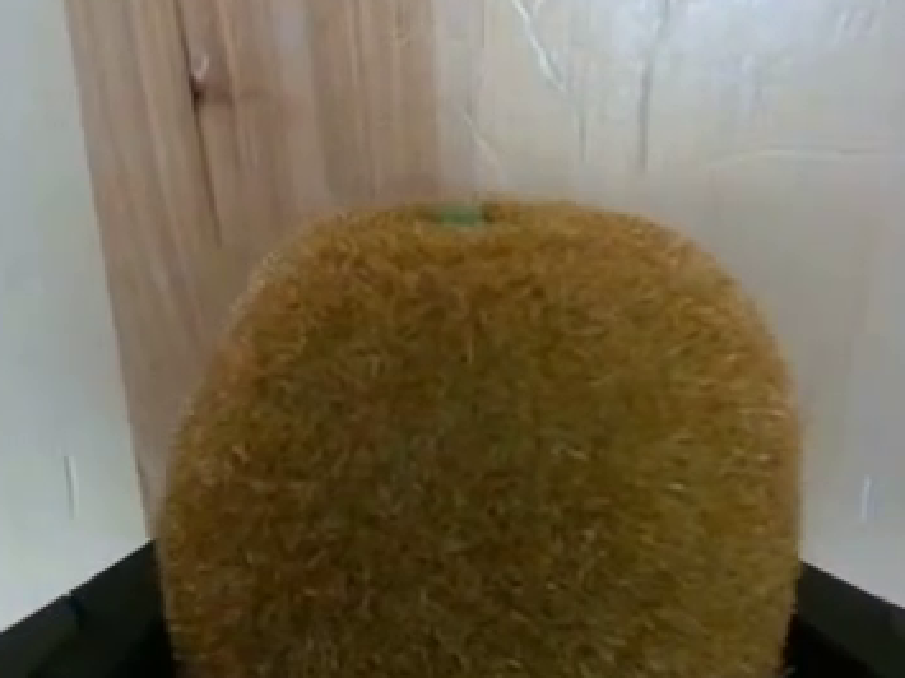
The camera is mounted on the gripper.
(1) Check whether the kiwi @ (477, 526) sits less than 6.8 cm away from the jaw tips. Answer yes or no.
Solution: yes
